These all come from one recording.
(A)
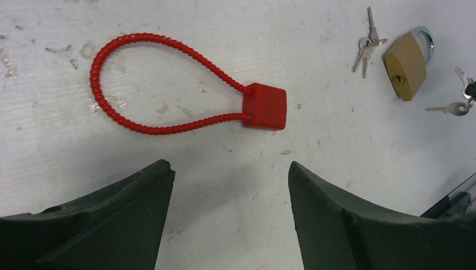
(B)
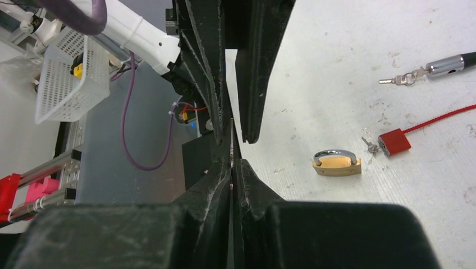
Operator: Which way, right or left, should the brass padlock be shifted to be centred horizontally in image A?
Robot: left
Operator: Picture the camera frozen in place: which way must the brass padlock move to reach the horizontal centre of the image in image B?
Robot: left
